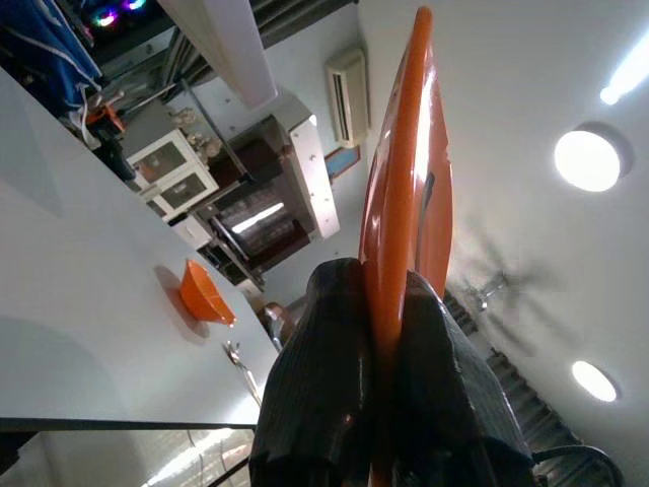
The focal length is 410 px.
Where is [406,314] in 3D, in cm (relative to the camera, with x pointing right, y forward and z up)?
(1.3, 6.8, -1.1)

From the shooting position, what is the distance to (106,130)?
0.933m

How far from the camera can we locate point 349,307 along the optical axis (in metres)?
0.069

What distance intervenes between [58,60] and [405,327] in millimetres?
979

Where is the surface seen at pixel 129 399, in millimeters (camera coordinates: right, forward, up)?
(-209, 428, -160)

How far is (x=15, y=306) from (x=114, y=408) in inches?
5.03

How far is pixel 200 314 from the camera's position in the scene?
0.860 m

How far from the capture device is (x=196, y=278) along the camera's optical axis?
96.7 cm

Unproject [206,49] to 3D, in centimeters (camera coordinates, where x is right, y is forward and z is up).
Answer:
(-12.1, 40.0, 19.3)

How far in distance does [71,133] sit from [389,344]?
107.9 centimetres

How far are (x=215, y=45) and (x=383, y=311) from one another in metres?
0.359

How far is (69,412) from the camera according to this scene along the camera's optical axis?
0.329 meters

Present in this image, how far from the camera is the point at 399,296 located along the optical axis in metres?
0.067

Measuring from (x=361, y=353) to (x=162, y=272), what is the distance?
2.987 feet

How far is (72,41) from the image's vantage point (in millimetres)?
820

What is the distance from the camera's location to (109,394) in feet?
1.304

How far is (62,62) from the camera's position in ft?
2.617

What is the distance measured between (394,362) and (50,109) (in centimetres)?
102.6
